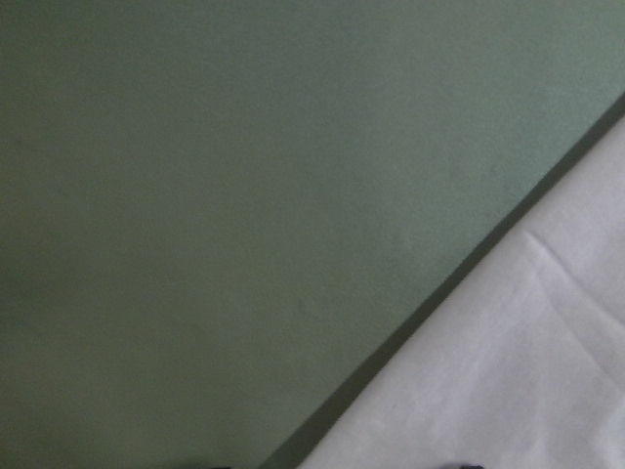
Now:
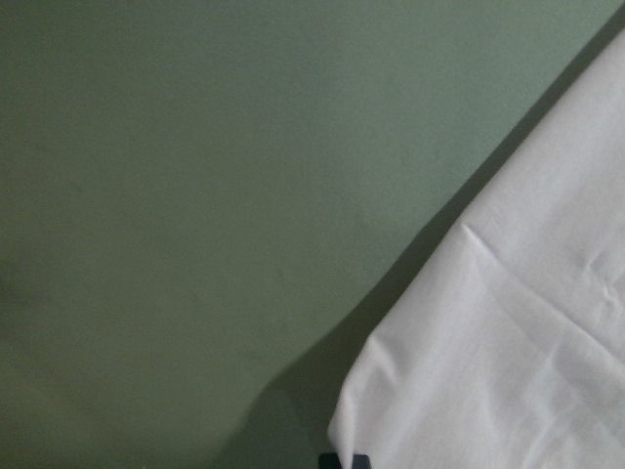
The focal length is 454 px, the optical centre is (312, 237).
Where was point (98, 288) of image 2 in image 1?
[83, 314]
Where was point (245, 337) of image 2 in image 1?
[256, 378]
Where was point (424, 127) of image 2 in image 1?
[478, 137]
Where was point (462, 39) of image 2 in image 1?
[527, 34]
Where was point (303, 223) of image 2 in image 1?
[330, 245]
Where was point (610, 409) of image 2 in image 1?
out of view
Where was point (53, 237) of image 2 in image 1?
[32, 251]
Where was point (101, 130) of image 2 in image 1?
[94, 125]
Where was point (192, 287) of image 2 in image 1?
[196, 317]
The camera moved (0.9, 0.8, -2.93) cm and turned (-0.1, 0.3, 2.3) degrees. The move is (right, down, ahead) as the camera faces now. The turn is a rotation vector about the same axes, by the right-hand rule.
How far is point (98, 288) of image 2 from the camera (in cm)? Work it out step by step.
Match in image 1: (83, 314)
Lens distortion: small
Without the rotation = (83, 314) rotated by (0.1, -0.3, -2.3) degrees = (83, 323)
Disparity in y = 323 - 288 = 35 px
Pixels from centre = 323 - 237 = 86 px
Depth = (focal length × move down - pixels from centre × move ahead) / disparity = (454 × 0.8 - 86 × (-2.93)) / 35 = (363.2 - (-251.98)) / 35 = 615.18 / 35 = 17.6 cm
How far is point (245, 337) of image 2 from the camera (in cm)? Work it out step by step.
Match in image 1: (256, 378)
Lens distortion: small
Without the rotation = (256, 378) rotated by (0.1, -0.3, -2.3) degrees = (259, 379)
Disparity in y = 379 - 337 = 42 px
Pixels from centre = 379 - 237 = 142 px
Depth = (focal length × move down - pixels from centre × move ahead) / disparity = (454 × 0.8 - 142 × (-2.93)) / 42 = (363.2 - (-416.06)) / 42 = 779.26 / 42 = 18.6 cm
